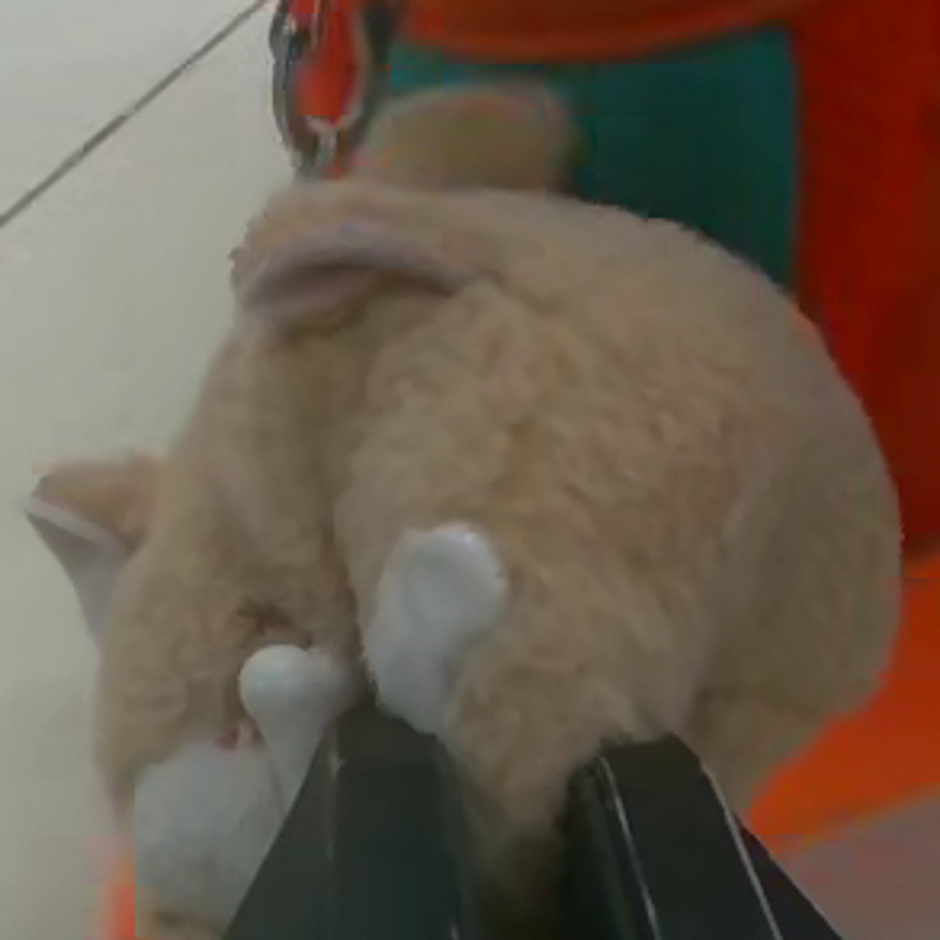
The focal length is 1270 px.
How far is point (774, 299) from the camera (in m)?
0.10
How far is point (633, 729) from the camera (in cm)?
8.3
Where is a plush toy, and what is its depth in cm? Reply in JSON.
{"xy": [521, 470], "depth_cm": 8.8}
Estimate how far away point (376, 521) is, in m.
0.09
